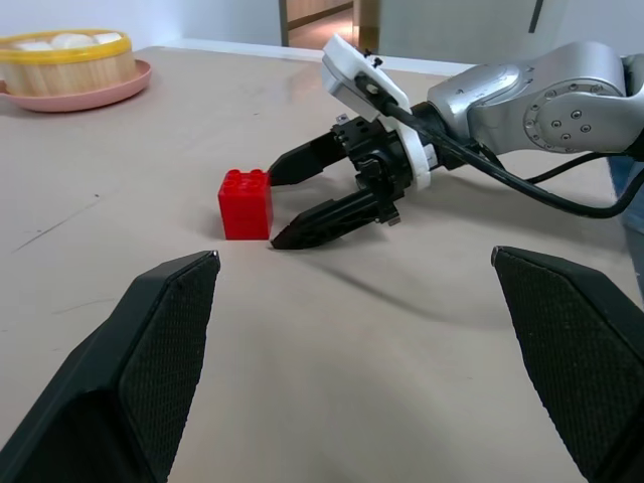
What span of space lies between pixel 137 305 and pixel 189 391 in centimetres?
2.4

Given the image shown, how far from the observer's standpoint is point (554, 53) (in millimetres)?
252

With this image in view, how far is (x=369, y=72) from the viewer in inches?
8.54

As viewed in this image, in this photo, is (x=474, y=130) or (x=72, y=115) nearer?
(x=474, y=130)

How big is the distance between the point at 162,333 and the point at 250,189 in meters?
0.200

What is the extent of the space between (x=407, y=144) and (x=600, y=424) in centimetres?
19.6

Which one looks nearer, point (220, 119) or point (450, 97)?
point (450, 97)

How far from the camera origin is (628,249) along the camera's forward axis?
272mm

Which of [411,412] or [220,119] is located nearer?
[411,412]

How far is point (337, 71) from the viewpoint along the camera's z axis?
220 mm

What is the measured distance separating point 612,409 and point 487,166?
0.178m

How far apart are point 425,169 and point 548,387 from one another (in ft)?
0.602

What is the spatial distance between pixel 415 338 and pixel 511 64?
196 mm

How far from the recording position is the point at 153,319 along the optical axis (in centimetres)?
6.7

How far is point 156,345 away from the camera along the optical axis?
6.7 cm

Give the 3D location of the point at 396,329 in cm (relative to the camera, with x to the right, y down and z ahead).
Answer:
(4.1, 4.8, 22.0)

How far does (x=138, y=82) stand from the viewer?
0.510m

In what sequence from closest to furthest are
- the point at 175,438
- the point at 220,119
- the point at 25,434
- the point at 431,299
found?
the point at 25,434, the point at 175,438, the point at 431,299, the point at 220,119

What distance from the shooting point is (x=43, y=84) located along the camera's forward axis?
0.443 metres

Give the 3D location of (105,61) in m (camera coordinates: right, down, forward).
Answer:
(-0.260, -0.216, 0.470)

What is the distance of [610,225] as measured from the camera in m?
0.294

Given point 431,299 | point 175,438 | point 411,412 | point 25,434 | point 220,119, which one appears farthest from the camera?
point 220,119

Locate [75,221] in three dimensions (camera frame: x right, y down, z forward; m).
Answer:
(-0.192, -0.016, 0.307)
